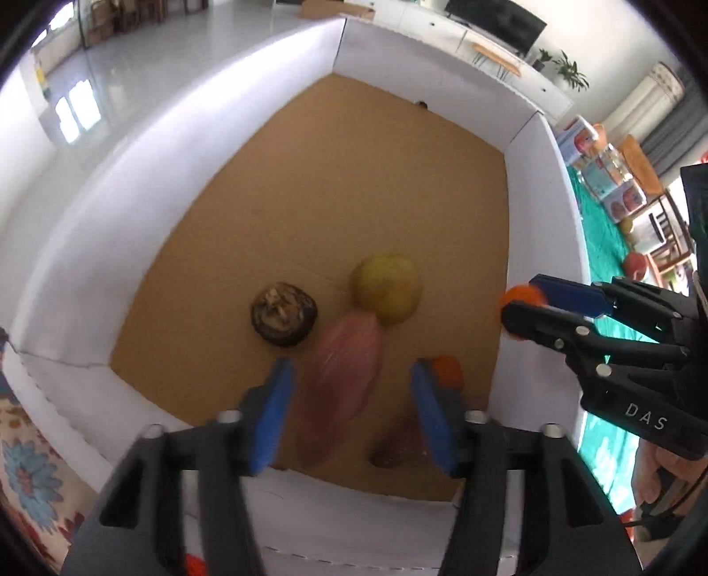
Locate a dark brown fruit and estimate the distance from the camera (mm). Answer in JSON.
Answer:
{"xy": [282, 314], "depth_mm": 170}

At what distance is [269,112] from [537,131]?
0.318m

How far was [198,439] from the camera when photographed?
0.201ft

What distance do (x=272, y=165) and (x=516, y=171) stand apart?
0.291 m

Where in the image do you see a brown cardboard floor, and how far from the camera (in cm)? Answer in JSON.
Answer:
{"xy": [354, 177], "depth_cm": 24.3}

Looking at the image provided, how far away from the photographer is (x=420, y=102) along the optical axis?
312 mm

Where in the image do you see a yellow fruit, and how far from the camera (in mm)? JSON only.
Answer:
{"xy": [384, 288], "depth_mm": 174}

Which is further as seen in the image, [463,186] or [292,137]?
[463,186]

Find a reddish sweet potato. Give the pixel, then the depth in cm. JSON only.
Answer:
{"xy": [343, 377], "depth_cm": 13.9}

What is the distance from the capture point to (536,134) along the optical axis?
9.27 inches

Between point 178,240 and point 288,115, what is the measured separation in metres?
0.186

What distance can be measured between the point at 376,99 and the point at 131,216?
0.324 meters

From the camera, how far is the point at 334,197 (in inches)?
9.07

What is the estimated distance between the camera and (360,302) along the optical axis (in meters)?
0.183

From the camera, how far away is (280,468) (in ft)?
0.505

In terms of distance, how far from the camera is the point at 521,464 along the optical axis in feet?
0.183

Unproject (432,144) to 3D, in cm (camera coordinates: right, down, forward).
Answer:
(10.2, -18.5, 29.1)

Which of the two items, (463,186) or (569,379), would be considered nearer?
(569,379)

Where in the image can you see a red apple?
(635, 263)

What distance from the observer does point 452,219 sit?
0.833 ft

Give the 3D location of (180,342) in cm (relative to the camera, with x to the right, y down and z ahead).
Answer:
(-12.0, 3.4, 16.5)

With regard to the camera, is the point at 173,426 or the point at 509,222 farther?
the point at 509,222
